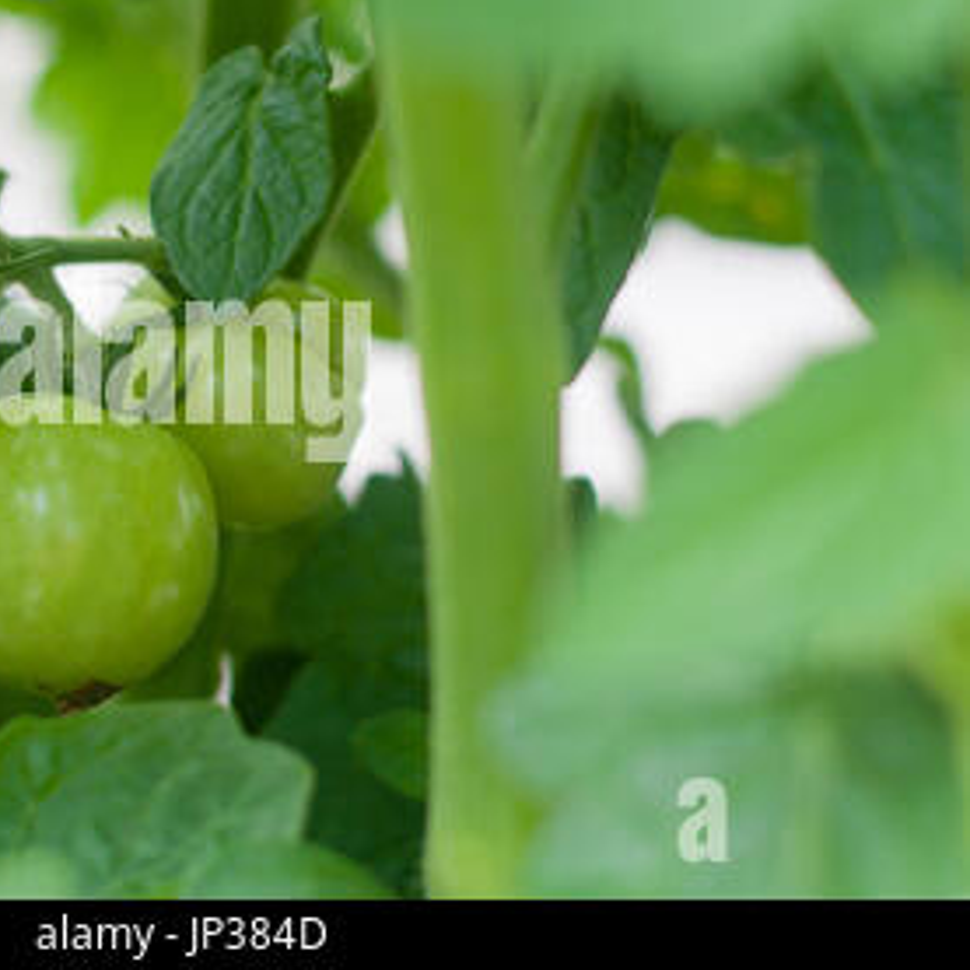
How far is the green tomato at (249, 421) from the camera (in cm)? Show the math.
Endpoints: (277, 283), (277, 528)
True size ≈ 3.4 cm
Size in pixels = 528 - 283 = 245 px
Focal length ≈ 5230 px
Depth = focal length × true size / size in pixels = 5230 × 3.4 / 245 = 72.6 cm
